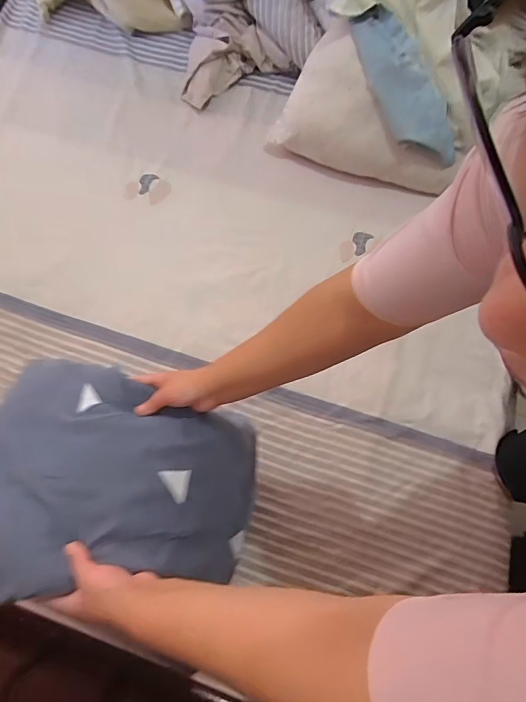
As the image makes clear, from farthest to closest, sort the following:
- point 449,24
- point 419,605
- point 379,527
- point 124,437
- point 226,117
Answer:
point 226,117, point 449,24, point 379,527, point 124,437, point 419,605

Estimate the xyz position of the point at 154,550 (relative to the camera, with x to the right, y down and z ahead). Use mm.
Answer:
(-132, 243, 500)

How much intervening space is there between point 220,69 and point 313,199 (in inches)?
19.28

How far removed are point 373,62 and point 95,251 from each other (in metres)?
0.78

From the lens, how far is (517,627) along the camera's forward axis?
245 mm

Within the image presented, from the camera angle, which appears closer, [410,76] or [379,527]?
[379,527]

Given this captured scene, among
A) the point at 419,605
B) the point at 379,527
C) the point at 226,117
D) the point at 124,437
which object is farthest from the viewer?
the point at 226,117

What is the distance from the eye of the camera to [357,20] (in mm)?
885

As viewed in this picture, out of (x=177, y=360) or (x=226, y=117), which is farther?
(x=226, y=117)

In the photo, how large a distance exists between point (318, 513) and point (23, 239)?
3.100ft

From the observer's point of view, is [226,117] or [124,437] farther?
[226,117]

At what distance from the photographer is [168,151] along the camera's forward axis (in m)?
1.10

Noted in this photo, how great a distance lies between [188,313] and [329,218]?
43.0cm

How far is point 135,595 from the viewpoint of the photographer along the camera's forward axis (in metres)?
0.42

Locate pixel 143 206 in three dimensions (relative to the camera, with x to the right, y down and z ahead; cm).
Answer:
(-30.9, -37.3, 102.5)

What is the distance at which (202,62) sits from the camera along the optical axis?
1116 mm

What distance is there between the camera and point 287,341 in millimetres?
498

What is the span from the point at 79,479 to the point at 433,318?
0.46 m

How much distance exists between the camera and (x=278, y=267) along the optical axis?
0.98 metres

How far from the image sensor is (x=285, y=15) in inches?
42.02

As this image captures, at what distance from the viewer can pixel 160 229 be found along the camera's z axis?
1.00m

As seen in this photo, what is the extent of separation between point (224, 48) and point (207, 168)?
0.38 meters

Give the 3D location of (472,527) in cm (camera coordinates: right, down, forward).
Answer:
(40.8, 34.3, 79.6)
